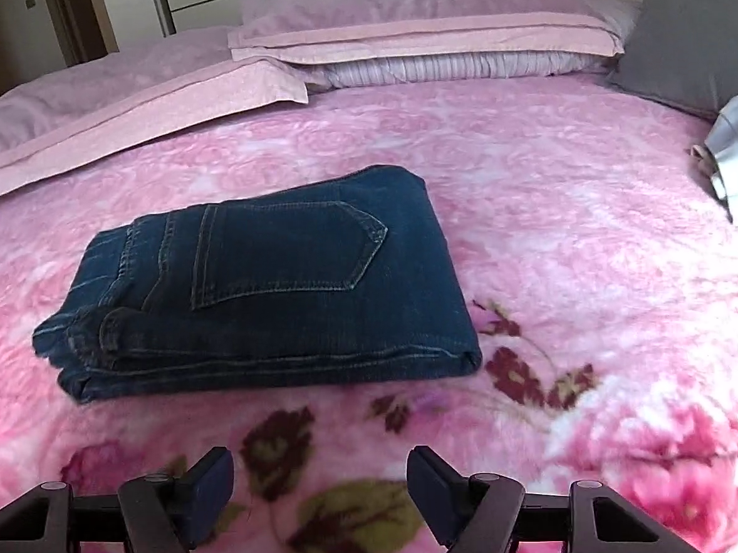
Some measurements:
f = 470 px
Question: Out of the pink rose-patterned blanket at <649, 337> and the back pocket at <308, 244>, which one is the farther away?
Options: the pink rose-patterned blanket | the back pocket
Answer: the back pocket

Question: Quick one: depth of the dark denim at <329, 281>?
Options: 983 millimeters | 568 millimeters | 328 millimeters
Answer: 328 millimeters

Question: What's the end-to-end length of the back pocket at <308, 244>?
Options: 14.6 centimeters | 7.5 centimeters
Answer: 14.6 centimeters

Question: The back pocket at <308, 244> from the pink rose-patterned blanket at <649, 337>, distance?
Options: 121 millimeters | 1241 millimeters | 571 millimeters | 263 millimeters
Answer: 263 millimeters

